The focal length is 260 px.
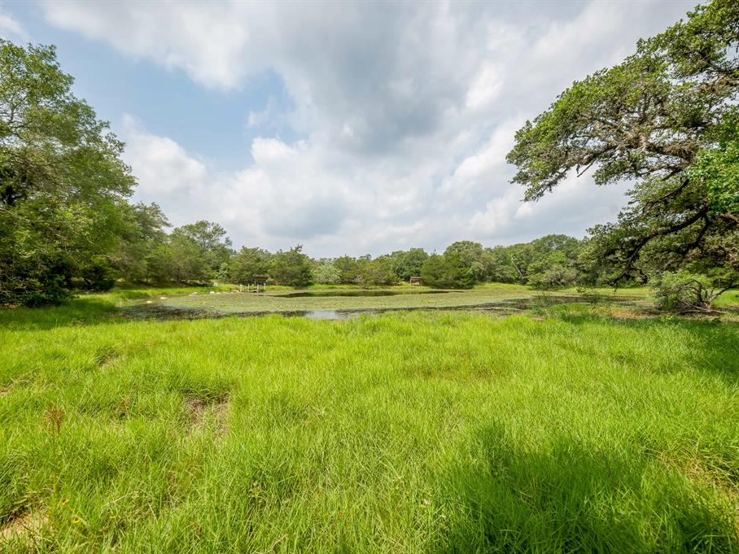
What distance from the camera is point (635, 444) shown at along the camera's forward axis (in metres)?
2.23

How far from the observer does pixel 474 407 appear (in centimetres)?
287

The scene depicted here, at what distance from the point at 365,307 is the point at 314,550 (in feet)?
53.6

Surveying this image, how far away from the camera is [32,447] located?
1.95 m

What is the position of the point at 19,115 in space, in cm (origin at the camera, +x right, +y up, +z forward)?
(-1306, 598, 904)

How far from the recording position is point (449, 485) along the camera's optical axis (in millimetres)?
1731

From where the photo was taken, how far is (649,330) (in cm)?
689

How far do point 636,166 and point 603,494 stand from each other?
512 inches

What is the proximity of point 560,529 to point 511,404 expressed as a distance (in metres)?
1.60

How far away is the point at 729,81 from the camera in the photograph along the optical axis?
23.1 feet

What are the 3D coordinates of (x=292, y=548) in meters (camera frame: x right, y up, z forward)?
(-0.41, -1.44, 1.34)

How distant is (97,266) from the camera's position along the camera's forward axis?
1923 centimetres

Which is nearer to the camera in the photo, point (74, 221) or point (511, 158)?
point (74, 221)

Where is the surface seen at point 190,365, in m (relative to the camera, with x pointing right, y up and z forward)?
(-2.87, -1.41, 3.95)

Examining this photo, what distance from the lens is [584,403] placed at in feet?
9.48

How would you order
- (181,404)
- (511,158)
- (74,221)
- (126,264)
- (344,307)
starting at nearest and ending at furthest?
(181,404), (74,221), (511,158), (344,307), (126,264)

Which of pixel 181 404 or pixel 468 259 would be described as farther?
pixel 468 259

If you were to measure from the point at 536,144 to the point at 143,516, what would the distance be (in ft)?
40.8

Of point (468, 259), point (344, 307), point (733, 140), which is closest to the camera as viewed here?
point (733, 140)

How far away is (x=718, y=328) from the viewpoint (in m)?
6.82

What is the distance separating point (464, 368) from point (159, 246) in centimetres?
4074

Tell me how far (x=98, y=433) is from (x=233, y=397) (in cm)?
125

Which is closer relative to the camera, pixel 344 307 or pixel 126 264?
pixel 344 307
